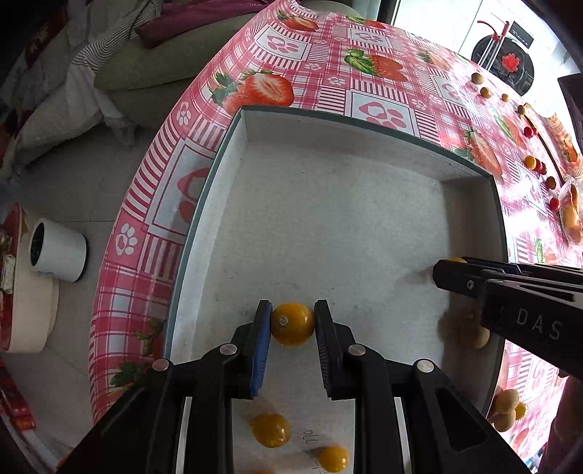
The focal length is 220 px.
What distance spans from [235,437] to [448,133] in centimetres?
32.9

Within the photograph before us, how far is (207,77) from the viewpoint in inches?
5.15

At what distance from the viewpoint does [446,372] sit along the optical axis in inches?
4.58

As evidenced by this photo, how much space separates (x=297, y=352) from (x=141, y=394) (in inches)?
3.62

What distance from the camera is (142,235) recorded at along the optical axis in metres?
0.113

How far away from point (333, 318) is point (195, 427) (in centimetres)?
10.1

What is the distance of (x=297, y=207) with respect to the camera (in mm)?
146

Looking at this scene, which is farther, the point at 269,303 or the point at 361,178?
the point at 361,178

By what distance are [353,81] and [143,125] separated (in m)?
0.954

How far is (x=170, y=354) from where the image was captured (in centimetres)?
9.4

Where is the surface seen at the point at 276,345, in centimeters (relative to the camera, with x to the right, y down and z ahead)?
(-1.0, 5.7, 12.3)

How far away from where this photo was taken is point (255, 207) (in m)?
0.146

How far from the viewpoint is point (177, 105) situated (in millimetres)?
108

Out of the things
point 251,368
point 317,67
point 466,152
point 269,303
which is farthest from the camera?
point 317,67

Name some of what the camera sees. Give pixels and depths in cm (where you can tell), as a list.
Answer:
- shallow white box [328,205]: 14.6 cm
- yellow-orange fruit [292,326]: 10.3 cm
- white pot [58,249]

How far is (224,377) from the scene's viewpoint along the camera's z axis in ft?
0.200

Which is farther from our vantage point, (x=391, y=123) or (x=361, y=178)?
(x=391, y=123)

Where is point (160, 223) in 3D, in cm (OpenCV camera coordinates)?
(-8.4, -1.6, 12.4)
